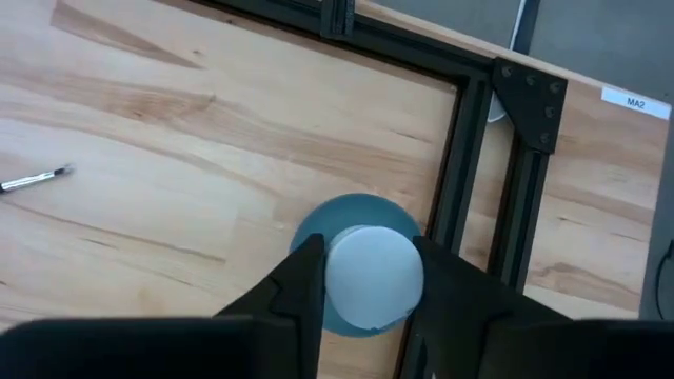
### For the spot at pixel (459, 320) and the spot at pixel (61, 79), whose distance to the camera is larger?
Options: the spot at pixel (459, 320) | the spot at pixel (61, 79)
the spot at pixel (61, 79)

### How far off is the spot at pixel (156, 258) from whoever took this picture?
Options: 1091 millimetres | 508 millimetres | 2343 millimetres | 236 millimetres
236 millimetres

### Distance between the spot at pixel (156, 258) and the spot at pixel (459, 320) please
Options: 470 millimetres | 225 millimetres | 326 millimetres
225 millimetres

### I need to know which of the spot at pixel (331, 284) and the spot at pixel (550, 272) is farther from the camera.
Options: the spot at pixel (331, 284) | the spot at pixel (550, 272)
the spot at pixel (550, 272)

